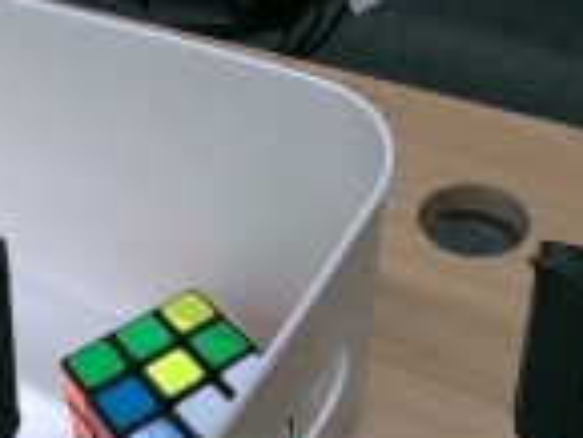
Prompt: The tabletop at x=472, y=219 or the spot at x=400, y=395, which one's closer?
Response: Looks like the spot at x=400, y=395.

Prompt: Depth reading at the cube at x=170, y=395?
Response: Looks like 269 millimeters.

Prompt: How far into the scene is the spot at x=74, y=307, counting from the camera?
Response: Roughly 371 millimeters from the viewpoint.

Prompt: Would you say the spot at x=488, y=130 or the spot at x=106, y=311 is farther from the camera?
Response: The spot at x=488, y=130, I'd say.

Prompt: Which has the larger distance to the camera, the spot at x=239, y=359 or the spot at x=339, y=22?
Response: The spot at x=339, y=22.

Prompt: depth of the spot at x=307, y=371
Response: Around 201 millimeters.

Prompt: what's the real distance the tabletop at x=472, y=219 to the spot at x=488, y=130
Response: 58 millimeters or so.

Prompt: I need the actual distance from the cube at x=170, y=395 to the spot at x=339, y=22, not the on-screen one.
Response: I get 1529 millimeters.

